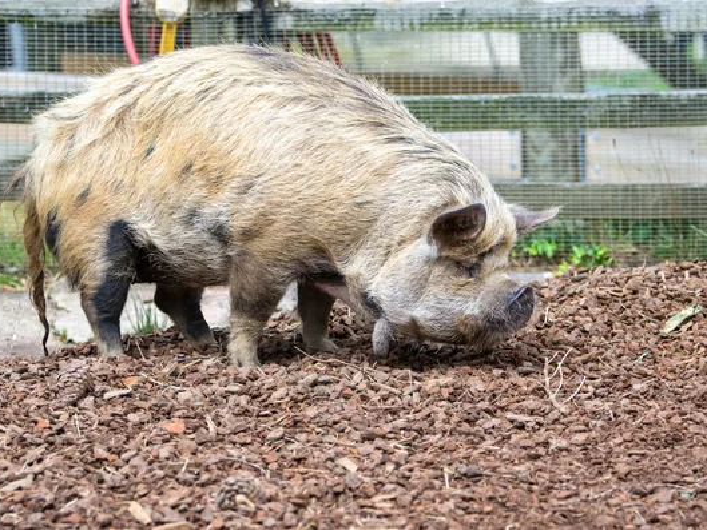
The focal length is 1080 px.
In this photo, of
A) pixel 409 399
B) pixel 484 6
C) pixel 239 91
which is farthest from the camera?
pixel 484 6

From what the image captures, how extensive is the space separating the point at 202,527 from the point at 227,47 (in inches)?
123

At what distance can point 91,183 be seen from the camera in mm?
5533

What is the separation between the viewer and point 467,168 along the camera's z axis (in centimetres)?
528

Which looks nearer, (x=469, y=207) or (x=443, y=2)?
(x=469, y=207)

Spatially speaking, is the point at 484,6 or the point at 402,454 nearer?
the point at 402,454

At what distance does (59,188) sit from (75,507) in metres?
2.44

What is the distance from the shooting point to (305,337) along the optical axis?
5.78m

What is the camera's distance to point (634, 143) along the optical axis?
29.5ft

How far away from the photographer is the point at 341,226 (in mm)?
5133

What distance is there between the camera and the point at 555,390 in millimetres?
4814

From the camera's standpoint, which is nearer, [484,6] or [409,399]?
[409,399]

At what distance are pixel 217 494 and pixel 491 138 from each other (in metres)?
6.19

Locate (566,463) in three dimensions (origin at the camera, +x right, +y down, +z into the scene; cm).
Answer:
(78, 73, 400)

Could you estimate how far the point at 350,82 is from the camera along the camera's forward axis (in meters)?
5.66

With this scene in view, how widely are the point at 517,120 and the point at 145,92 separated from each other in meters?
3.37

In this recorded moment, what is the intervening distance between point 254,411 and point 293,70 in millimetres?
1998

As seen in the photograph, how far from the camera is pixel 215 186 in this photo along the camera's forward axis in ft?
17.5

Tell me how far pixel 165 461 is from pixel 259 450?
14.2 inches

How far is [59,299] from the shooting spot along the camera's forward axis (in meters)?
8.01

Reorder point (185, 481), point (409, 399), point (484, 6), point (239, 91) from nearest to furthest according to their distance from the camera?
point (185, 481) → point (409, 399) → point (239, 91) → point (484, 6)

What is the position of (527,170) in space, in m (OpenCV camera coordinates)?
(1.35, -0.74, 8.44)

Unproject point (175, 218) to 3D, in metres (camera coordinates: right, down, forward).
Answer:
(-0.89, -0.23, 5.43)
